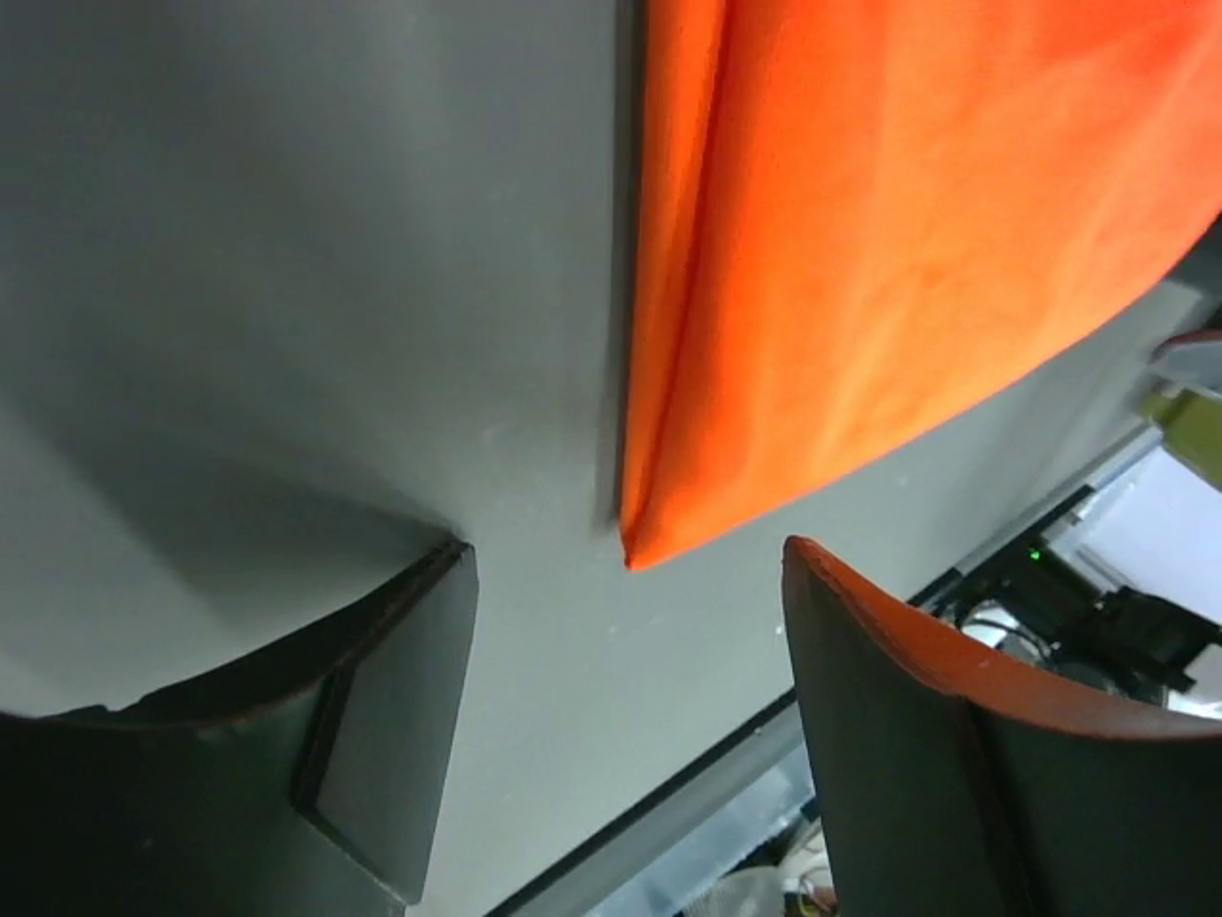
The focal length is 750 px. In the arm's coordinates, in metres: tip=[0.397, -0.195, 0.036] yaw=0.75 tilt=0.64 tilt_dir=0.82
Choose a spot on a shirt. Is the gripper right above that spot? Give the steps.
Shirt: pixel (898, 249)
Going straight down, the gripper lands at: (568, 492)
Offset right in the picture ≈ 0.073 m
Offset up in the picture ≈ 0.039 m
Picture right, in the arm's axes = (cos(yaw), sin(yaw)) = (cos(0.75), sin(0.75)) = (0.732, 0.682)
Picture up, in the arm's axes = (-sin(yaw), cos(yaw)) = (-0.682, 0.732)
Move = offset right * picture right + offset up * picture up = 0.073 * (0.732, 0.682) + 0.039 * (-0.682, 0.732) = (0.027, 0.078) m
Target = tip + move = (0.397, -0.195) + (0.027, 0.078) = (0.424, -0.117) m
Length of the move = sqrt(0.027^2 + 0.078^2) = 0.083 m
Lined up (within 0.02 m)? 0.083 >= 0.02, so no
